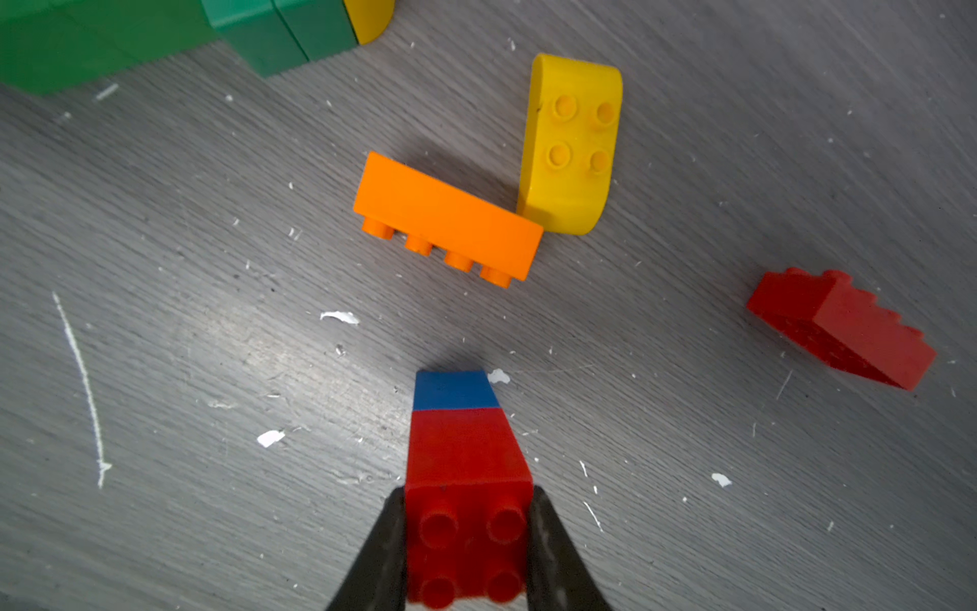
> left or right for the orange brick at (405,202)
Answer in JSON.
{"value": "left"}
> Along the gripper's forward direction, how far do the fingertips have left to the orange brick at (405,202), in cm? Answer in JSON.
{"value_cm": 5.0}
